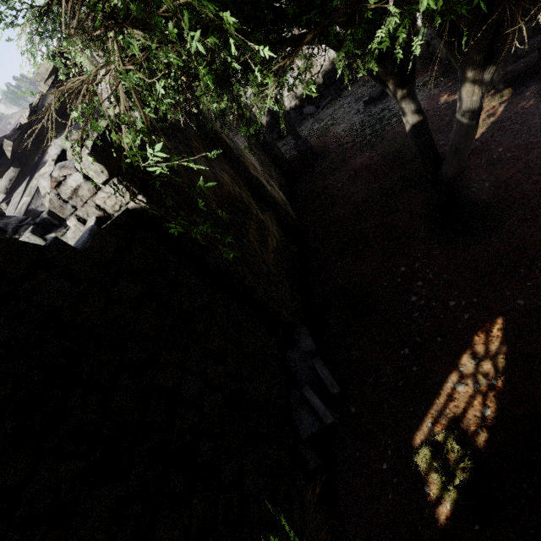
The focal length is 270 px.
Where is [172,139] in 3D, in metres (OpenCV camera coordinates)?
(-2.12, -2.82, 5.84)

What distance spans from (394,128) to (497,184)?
224 inches

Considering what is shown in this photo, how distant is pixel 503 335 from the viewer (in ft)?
16.8

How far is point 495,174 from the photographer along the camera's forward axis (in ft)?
23.4

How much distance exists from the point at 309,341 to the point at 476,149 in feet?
24.7

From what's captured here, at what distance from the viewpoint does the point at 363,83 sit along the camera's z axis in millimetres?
16016

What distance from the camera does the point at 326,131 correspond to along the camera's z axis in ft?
49.3

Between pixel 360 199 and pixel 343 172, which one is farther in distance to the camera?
pixel 343 172

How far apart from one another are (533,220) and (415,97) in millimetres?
3789

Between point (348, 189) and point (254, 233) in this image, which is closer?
point (254, 233)

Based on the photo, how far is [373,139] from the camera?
11.8m

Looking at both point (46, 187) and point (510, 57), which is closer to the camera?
point (46, 187)

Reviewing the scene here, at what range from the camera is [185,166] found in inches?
231

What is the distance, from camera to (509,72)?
27.2 feet

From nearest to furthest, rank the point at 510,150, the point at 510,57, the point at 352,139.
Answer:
the point at 510,150 < the point at 510,57 < the point at 352,139

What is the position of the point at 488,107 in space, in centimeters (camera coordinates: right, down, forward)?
(699, -523, 869)

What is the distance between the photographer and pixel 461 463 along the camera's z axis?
14.0 feet

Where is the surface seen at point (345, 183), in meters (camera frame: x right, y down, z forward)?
(3.08, -3.57, 11.15)

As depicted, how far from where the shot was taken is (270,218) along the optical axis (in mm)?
9094

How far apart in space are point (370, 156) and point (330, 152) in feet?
9.32

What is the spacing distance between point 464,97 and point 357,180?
632cm

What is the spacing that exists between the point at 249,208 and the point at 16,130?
584 centimetres

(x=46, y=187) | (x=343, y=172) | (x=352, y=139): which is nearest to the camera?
(x=46, y=187)
